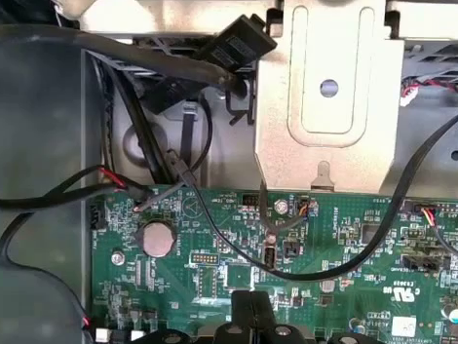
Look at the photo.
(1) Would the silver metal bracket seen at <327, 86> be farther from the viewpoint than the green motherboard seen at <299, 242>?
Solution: No.
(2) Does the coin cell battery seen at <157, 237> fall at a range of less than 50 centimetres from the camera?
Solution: Yes.
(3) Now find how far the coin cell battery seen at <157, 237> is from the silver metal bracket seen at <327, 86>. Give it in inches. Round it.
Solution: 5 inches.
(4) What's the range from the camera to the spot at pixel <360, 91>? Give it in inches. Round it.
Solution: 5 inches.
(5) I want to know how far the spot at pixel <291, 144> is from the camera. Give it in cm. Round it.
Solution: 13 centimetres.
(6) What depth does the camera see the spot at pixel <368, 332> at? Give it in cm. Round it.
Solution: 22 centimetres.
